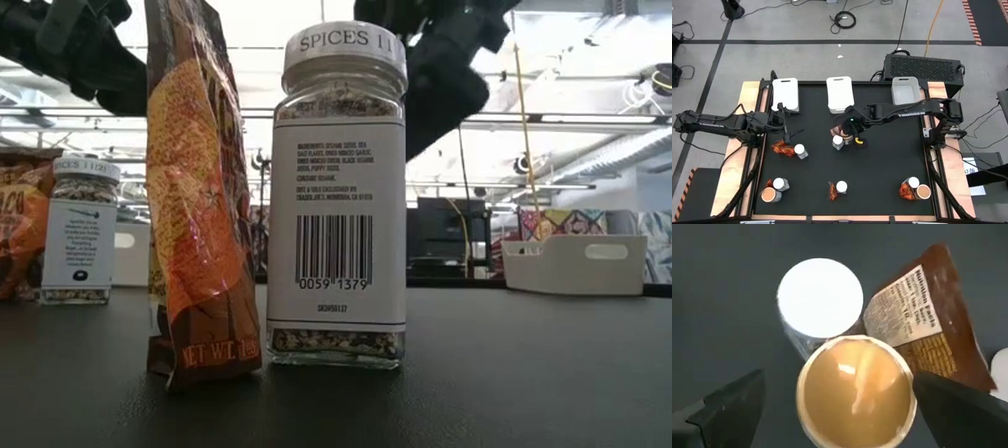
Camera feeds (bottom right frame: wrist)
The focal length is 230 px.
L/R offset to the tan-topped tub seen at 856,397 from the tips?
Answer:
0.7 cm to the right
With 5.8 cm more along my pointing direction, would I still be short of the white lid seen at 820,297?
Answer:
Nope
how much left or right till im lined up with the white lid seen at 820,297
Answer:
0.9 cm to the left
